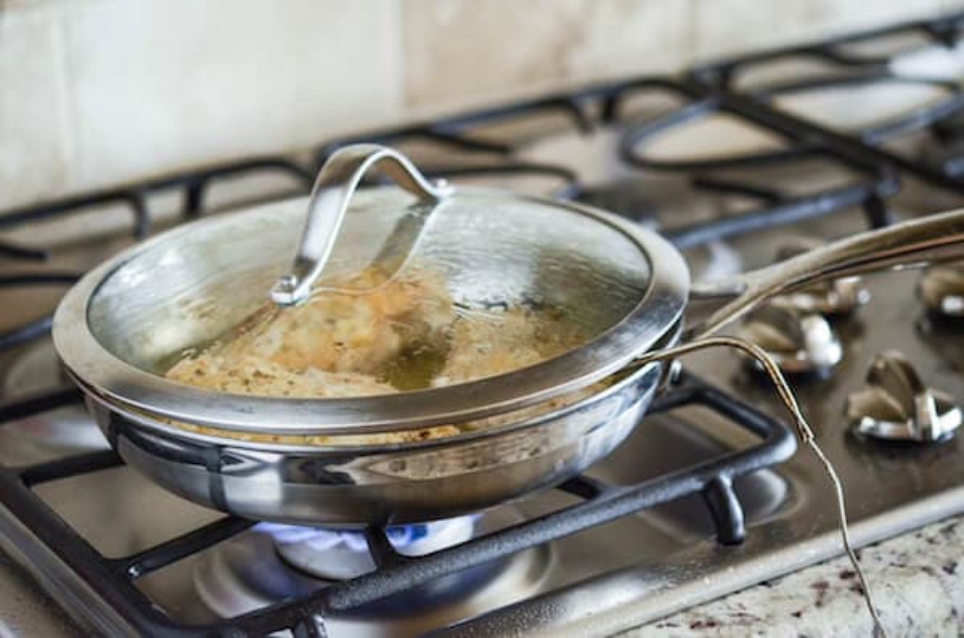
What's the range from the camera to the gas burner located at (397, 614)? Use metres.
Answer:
Its depth is about 1.016 m.
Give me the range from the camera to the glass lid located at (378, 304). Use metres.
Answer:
Around 1.007 m.
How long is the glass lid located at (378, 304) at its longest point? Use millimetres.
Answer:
close to 261 mm
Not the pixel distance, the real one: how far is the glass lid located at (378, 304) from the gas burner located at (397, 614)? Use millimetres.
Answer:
They're about 129 mm apart.
